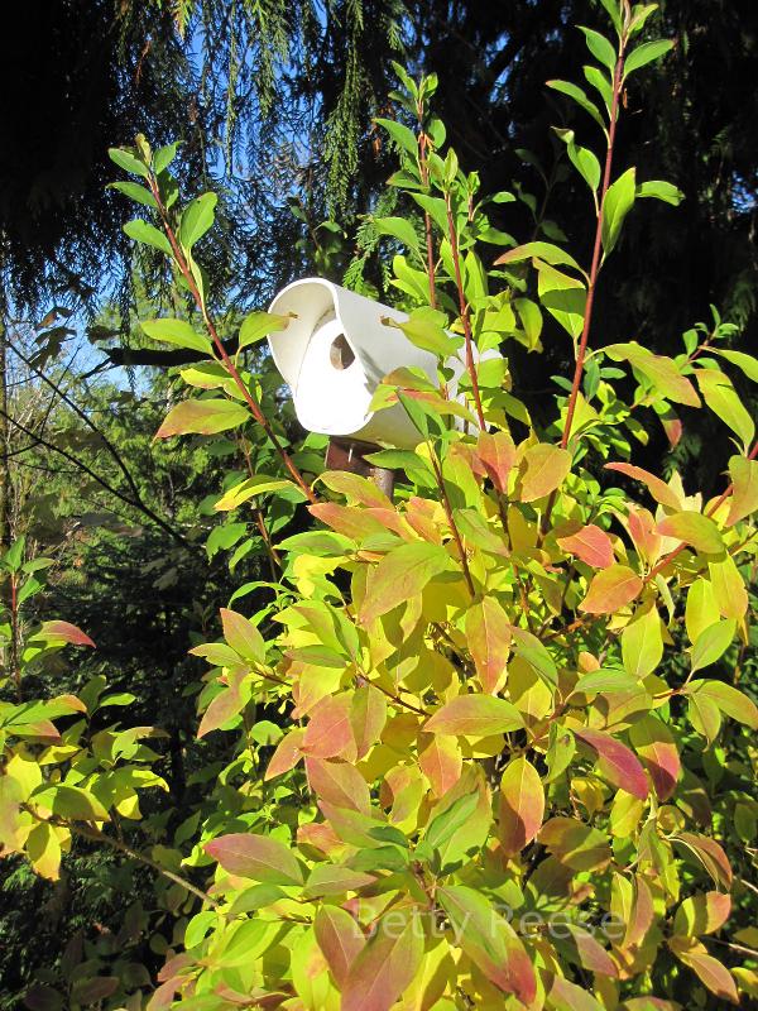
The thin branch seen at (x=595, y=252) sits 0.80 meters from the camera.
Judging by eye, the white plastic birdhouse is 1.14 meters from the camera.
Comparing the spot at pixel (x=548, y=709) with the red-tinged leaf seen at (x=489, y=940), the nearer to the camera is the red-tinged leaf seen at (x=489, y=940).
Judging by eye, the spot at pixel (x=727, y=702) is 0.75 meters from the camera.
A straight line from the white plastic birdhouse seen at (x=345, y=362) to the red-tinged leaf seen at (x=489, y=940) would be 0.70 meters long.
Between the spot at pixel (x=638, y=646) and the spot at pixel (x=727, y=702), the distance is 0.08 meters.
